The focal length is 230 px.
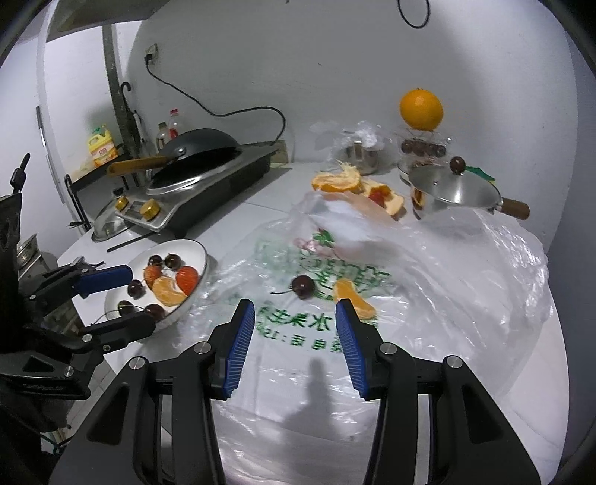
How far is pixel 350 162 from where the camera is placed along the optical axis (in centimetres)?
52.7

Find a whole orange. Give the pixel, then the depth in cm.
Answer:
(421, 109), 34.0 cm

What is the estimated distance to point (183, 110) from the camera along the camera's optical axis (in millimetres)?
746

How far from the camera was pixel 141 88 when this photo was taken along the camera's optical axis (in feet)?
2.443

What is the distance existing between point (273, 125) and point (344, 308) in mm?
689

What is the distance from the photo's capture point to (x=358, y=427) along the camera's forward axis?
5.29 inches

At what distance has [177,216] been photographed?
0.379 metres

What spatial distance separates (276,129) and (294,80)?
17.2 centimetres

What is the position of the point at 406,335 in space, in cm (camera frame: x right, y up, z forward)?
(10.8, -8.9, 19.2)

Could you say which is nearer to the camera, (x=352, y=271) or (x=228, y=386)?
(x=228, y=386)

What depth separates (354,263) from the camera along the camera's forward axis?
27.4 centimetres

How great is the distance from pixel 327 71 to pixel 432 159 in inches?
14.43

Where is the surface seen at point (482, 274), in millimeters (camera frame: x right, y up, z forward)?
(137, -23, 125)

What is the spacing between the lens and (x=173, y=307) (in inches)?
10.30

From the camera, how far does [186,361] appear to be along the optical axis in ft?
0.223

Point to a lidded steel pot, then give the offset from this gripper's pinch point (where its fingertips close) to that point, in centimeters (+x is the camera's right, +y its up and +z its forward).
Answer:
(452, 192), offset (24.2, 11.5, 15.7)

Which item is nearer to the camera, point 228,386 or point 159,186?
point 228,386

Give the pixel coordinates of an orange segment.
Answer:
(353, 300)

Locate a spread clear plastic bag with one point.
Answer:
(428,298)

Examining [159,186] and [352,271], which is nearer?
[352,271]

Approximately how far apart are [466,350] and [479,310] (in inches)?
1.64

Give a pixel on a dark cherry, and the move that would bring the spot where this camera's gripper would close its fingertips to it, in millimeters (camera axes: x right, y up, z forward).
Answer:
(303,286), offset (8, -11, 124)
